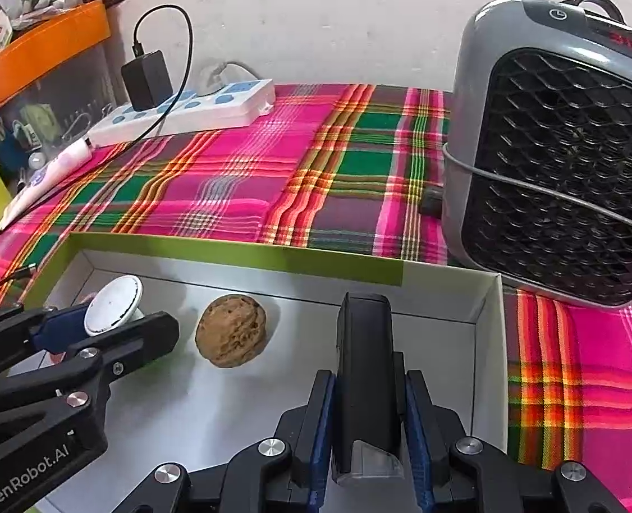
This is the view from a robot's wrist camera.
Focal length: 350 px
direct distance the walnut at <232, 330>–the spot at pixel <219, 444> (inches): 2
the spot at pixel <349, 15> to the spot at pixel <338, 158> depth separation (inches): 4
Euclidean the spot at pixel <269, 511>–the grey fan heater at <581, 165> (inches): 6
distance from camera to the spot at pixel <249, 41> (inches): 17
the walnut at <232, 330> depth from viewpoint (inches): 5
farther target (the spot at pixel <269, 511>, the grey fan heater at <581, 165>): grey fan heater at <581, 165>
camera depth of the spot at pixel <219, 444> (inches): 5
